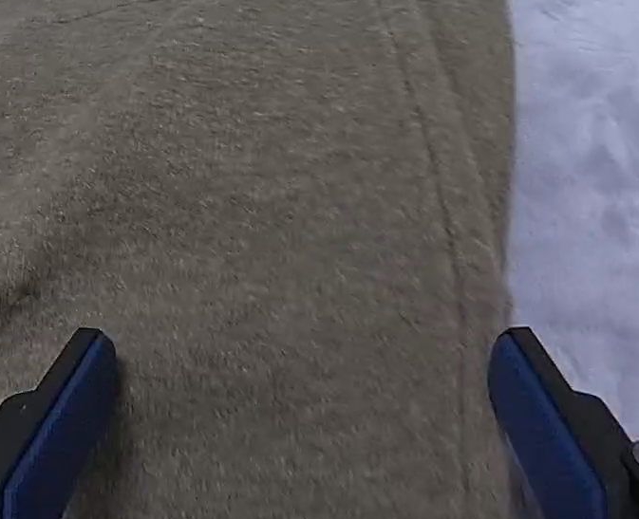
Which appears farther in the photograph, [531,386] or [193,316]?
[193,316]

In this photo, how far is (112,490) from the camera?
0.117 m

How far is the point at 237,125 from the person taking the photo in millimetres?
162

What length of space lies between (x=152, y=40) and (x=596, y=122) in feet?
0.508

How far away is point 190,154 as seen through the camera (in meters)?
0.157

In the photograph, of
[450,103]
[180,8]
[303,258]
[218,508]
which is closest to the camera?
[218,508]

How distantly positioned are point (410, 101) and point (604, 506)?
0.123 metres

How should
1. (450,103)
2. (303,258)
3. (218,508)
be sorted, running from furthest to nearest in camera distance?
(450,103) → (303,258) → (218,508)

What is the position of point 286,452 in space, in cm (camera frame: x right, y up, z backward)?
(-0.7, -4.1, -12.0)

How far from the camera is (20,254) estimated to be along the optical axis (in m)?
0.142

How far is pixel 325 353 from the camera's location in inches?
5.01

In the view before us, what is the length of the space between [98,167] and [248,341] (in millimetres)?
68

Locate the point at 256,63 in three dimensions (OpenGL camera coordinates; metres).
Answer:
(-0.020, 0.061, -0.176)

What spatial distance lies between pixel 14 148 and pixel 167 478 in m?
0.116

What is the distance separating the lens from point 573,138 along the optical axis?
0.571 feet

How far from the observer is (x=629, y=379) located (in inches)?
5.18

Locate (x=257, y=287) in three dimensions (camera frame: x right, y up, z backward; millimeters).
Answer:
(-14, -6, -135)

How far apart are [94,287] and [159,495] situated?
53mm

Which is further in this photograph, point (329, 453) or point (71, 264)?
point (71, 264)

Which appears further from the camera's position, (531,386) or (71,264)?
(71,264)

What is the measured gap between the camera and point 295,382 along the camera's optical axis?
0.125 meters

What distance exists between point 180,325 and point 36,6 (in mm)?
180

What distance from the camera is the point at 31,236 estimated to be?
0.144 meters
